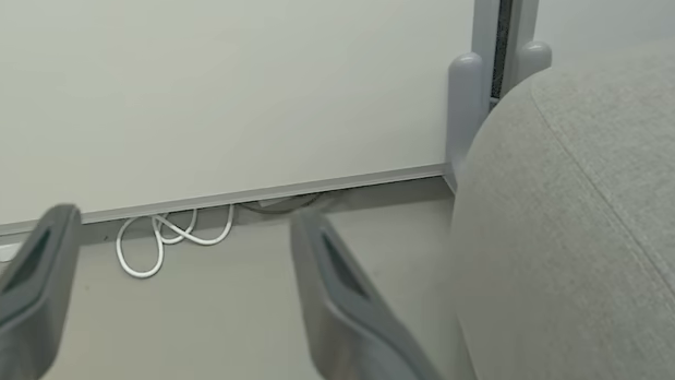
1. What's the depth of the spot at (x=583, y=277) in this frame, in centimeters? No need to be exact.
32 cm
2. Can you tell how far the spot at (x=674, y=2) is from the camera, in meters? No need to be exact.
0.73 m
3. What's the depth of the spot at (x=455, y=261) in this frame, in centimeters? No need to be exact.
55 cm
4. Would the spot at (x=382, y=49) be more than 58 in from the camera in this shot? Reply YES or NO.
NO
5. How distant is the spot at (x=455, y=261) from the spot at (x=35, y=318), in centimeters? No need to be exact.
50 cm
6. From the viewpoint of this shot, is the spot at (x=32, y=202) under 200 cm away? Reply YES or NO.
YES
